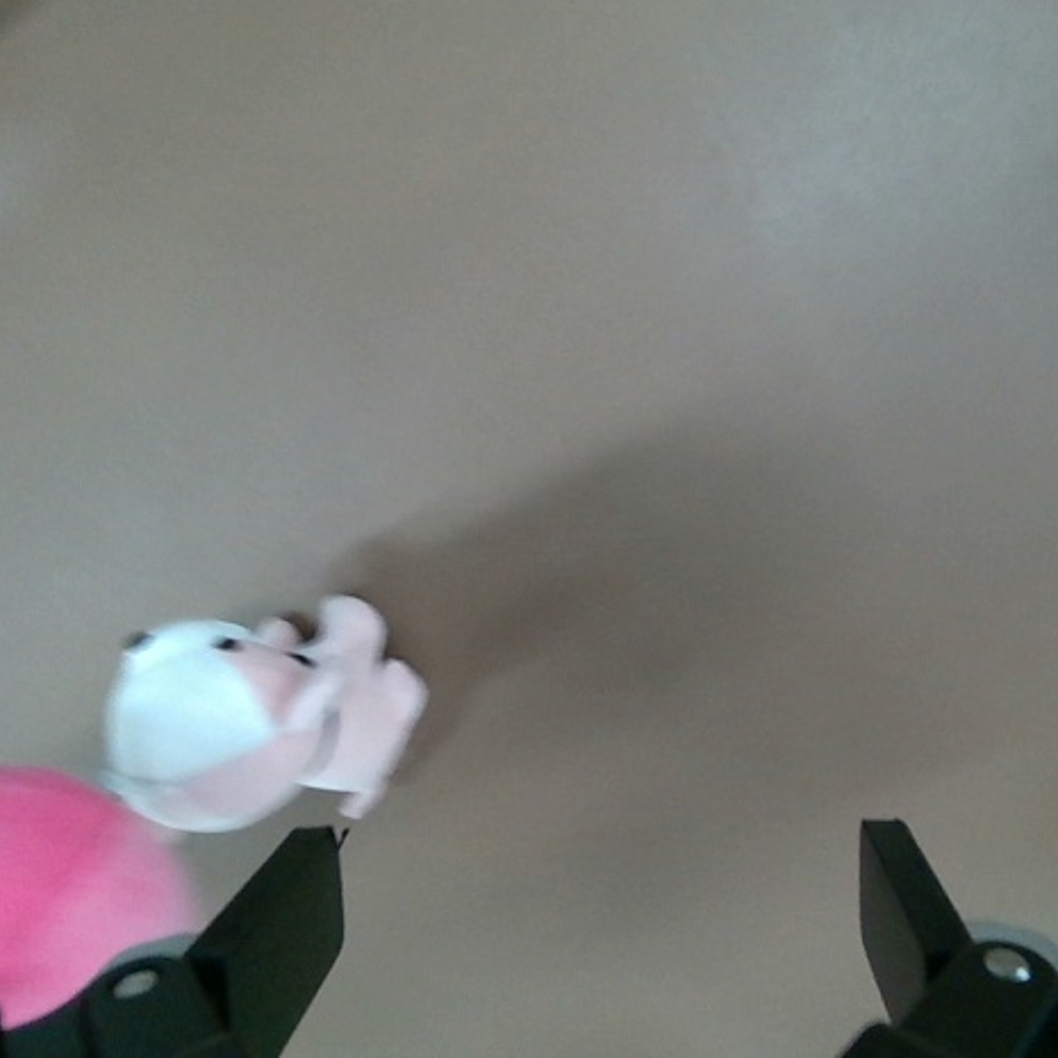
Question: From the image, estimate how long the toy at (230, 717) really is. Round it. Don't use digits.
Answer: nineteen centimetres

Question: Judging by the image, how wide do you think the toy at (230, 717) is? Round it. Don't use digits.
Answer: ten centimetres

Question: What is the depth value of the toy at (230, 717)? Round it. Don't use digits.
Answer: forty-four centimetres

